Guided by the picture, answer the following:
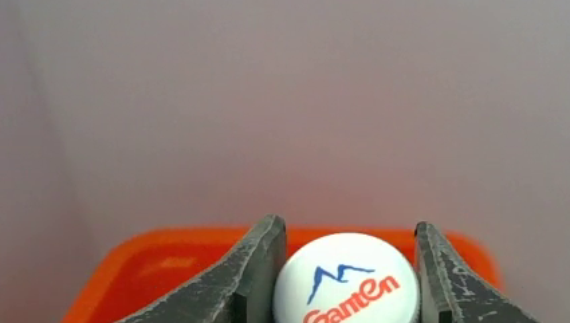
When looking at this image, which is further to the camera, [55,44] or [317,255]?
[55,44]

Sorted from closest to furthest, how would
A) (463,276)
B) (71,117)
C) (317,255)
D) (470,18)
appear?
(463,276) < (317,255) < (470,18) < (71,117)

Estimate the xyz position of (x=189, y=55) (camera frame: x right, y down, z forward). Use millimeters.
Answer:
(-79, -92, 522)

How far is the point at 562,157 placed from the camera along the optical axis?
501 mm

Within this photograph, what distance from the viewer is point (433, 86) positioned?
1.617ft

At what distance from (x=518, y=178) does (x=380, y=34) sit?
19.1 centimetres

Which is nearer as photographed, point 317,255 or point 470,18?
point 317,255

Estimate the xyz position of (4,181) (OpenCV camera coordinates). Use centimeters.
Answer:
(-22.3, 1.6, 51.1)

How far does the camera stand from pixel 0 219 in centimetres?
50.6

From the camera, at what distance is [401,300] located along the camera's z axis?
0.370 ft

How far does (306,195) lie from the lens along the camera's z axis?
0.58 m

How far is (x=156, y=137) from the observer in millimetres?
575

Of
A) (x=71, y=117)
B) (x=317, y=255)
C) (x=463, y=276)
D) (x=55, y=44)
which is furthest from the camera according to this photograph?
(x=71, y=117)

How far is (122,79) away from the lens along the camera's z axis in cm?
54.6

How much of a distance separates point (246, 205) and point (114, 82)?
0.17m

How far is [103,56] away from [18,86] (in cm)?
7.2

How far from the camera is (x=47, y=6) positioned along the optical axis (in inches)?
20.48

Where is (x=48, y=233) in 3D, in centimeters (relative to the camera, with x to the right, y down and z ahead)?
(-21.2, 6.6, 57.2)

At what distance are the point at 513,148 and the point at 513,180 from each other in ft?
0.12

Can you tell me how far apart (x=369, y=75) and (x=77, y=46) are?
255 mm

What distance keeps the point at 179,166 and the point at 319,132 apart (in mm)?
147

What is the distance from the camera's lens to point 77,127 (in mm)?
581

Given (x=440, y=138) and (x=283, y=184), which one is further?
(x=283, y=184)
